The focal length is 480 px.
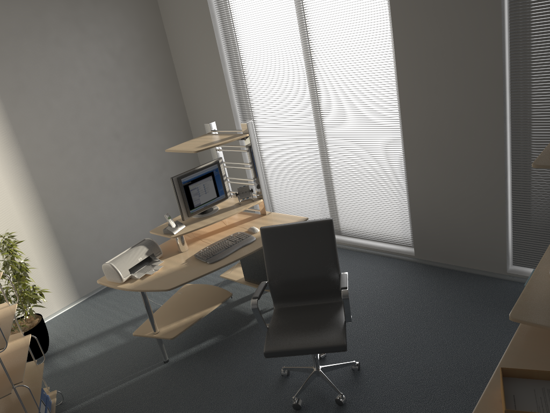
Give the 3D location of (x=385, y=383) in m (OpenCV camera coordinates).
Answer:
(0.72, 1.15, 3.09)

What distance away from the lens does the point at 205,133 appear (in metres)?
5.67

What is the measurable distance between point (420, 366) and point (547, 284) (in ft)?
3.86

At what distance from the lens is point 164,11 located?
5.29 m

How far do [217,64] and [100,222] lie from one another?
2.10m

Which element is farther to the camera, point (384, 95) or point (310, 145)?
point (310, 145)

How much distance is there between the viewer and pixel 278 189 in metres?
5.34

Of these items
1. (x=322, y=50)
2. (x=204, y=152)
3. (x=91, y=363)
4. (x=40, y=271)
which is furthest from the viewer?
(x=204, y=152)

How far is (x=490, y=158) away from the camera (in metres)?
3.60

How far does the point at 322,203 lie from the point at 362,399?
2349mm

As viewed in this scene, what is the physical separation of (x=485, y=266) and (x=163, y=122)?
3.72m

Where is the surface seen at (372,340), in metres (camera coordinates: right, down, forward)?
(0.72, 0.99, 3.50)

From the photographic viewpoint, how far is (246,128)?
3.94 metres

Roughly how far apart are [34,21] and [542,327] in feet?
15.2

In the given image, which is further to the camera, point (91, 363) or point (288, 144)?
point (288, 144)

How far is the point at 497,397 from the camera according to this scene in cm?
192

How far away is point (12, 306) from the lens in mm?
3182

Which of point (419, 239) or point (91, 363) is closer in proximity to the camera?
point (91, 363)

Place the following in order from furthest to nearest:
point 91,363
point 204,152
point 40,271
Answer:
point 204,152 → point 40,271 → point 91,363

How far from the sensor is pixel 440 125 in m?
3.75

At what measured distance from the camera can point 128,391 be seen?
3.50 m

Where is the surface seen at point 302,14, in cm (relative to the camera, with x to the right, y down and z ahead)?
(24, -171, 425)

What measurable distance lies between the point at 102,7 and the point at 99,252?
253 centimetres
